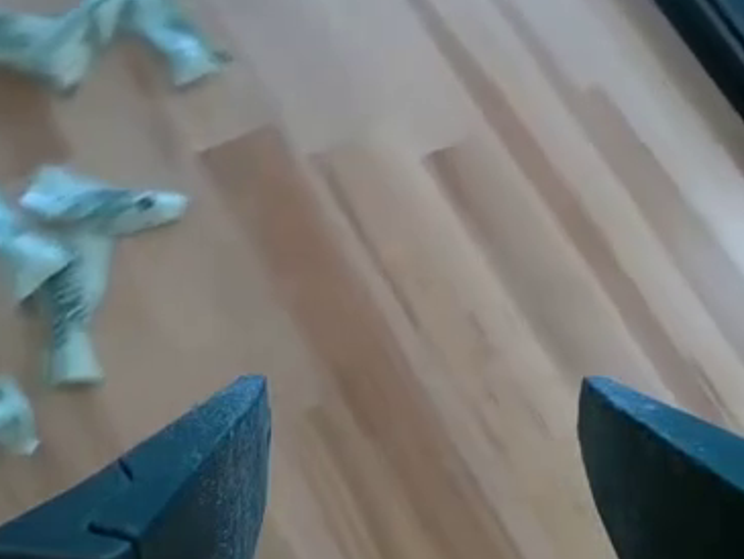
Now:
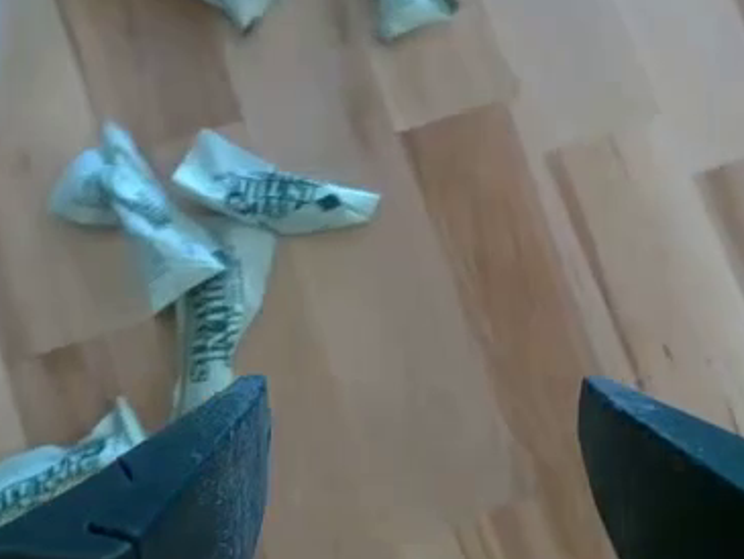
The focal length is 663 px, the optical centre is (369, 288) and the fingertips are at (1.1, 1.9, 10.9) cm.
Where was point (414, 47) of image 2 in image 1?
[199, 92]
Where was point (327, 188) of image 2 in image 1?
[144, 194]
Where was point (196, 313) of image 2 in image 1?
[53, 298]
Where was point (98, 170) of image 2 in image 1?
out of view
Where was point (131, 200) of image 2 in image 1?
out of view
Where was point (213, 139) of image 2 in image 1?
[51, 172]
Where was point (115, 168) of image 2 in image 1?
out of view
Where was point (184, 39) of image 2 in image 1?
[18, 104]
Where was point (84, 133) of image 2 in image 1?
out of view
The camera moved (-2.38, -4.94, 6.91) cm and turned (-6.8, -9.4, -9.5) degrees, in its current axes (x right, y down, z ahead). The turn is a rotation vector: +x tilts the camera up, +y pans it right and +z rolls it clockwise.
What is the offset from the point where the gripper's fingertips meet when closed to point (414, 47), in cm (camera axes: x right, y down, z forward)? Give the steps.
Same point in image 1: (199, 92)
Lens distortion: small
Corrected for the turn = (199, 92) rotated by (6.8, 9.4, 9.5) degrees = (347, -8)
Disparity in x = 347 − 414 = -67 px
Pixels from centre = 347 − 369 = -22 px
Depth = (focal length × move right − pixels from centre × move ahead) ÷ disparity = (663 × (-2.38) − (-22) × 6.91) ÷ (-67) = (-1577.94 − (-152.02)) ÷ (-67) = -1425.92 ÷ (-67) = 21.3 cm
Right of the camera = (x − centre x) × depth ÷ focal length = (414 − 369) × 21.3 ÷ 663 = 1.4 cm
Down from the camera = (y − centre y) × depth ÷ focal length = (47 − 288) × 21.3 ÷ 663 = -7.7 cm
From the fingertips = (right, down, depth) − fingertips = (1.4, -7.7, 21.3) − (1.1, 1.9, 10.9) = (0.3, -9.6, 10.4) cm
Between the fingers? no
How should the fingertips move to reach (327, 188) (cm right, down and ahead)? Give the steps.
Same point in image 1: (144, 194)
Lens distortion: small
Corrected for the turn = (144, 194) rotated by (6.8, 9.4, 9.5) degrees = (280, 91)
Disparity in y = 91 − 188 = -97 px
Pixels from centre = 91 − 288 = -197 px
Depth = (focal length × move down − pixels from centre × move ahead) ÷ disparity = (663 × (-4.94) − (-197) × 6.91) ÷ (-97) = (-3275.22 − (-1361.27)) ÷ (-97) = -1913.95 ÷ (-97) = 19.7 cm
Right of the camera = (x − centre x) × depth ÷ focal length = (327 − 369) × 19.7 ÷ 663 = -1.2 cm
Down from the camera = (y − centre y) × depth ÷ focal length = (188 − 288) × 19.7 ÷ 663 = -3.0 cm
From the fingertips = (right, down, depth) − fingertips = (-1.2, -3.0, 19.7) − (1.1, 1.9, 10.9) = (-2.3, -4.9, 8.8) cm
Between the fingers? no
